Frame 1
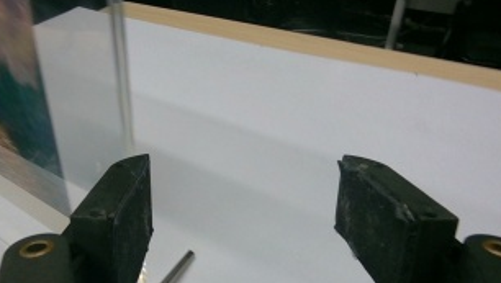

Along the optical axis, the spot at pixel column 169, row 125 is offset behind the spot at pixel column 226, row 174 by 5.7 cm.
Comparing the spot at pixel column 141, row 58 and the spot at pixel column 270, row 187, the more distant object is the spot at pixel column 141, row 58.
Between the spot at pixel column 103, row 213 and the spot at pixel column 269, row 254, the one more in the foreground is the spot at pixel column 103, row 213.
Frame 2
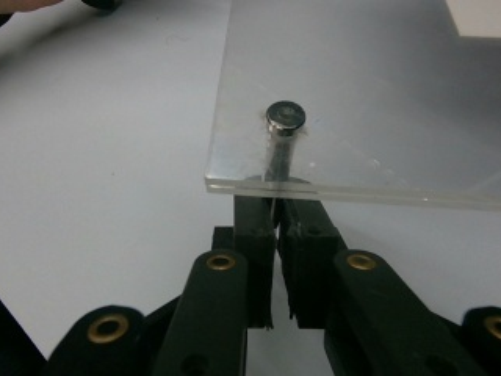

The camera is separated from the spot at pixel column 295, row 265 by 7.4 cm.
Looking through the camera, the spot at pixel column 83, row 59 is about 22.0 cm away.
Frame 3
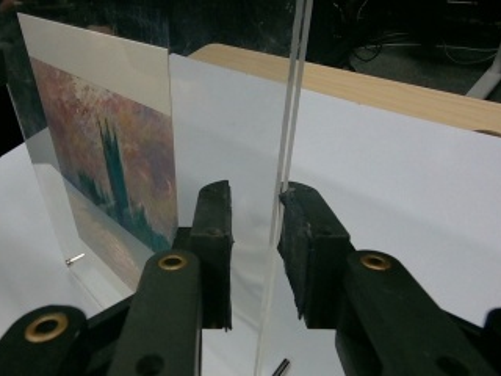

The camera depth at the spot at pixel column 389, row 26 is 193.2 cm.
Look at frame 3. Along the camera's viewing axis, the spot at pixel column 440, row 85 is 153.6 cm out.
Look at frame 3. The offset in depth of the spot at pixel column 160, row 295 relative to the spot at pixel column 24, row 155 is -44.2 cm.
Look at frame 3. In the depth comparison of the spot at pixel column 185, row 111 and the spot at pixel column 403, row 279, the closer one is the spot at pixel column 403, row 279.
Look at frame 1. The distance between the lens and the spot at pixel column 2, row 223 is 28.0 cm.
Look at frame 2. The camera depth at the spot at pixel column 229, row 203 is 14.1 cm.
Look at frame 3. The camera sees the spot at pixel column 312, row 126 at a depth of 44.4 cm.
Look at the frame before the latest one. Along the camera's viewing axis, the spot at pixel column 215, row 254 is 7.2 cm out.
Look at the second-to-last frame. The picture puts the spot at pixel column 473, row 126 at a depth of 12.9 cm.
